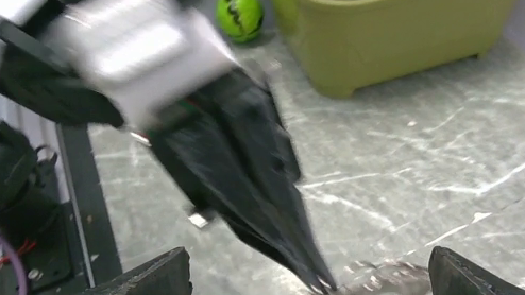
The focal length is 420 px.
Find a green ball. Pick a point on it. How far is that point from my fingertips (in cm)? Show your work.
Where the fingertips would meet: at (308, 256), depth ≈ 14.9 cm
Green ball: at (238, 5), depth ≈ 67.9 cm
Forward = object depth - fingertip depth = 67.9 - 14.9 = 53.0 cm
Right of the fingertips ≈ -13.3 cm
Down from the fingertips ≈ -34.4 cm
Total distance = √(forward² + right² + down²) = √(53.0² + (-13.3)² + (-34.4)²) = 64.6 cm
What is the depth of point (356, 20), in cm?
52.4
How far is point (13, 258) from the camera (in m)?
0.47
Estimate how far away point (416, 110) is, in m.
0.63
